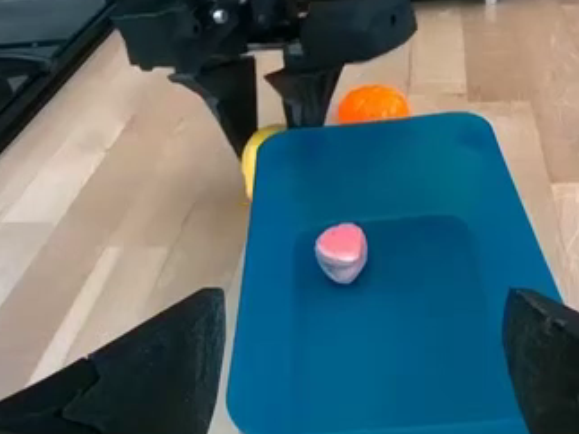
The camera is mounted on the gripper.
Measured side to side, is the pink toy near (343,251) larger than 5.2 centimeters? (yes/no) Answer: No
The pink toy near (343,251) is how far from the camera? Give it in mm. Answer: Around 309 millimeters
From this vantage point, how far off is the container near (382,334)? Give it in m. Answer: Around 0.295 meters
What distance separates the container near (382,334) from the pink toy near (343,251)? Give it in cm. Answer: Around 4.7 centimeters
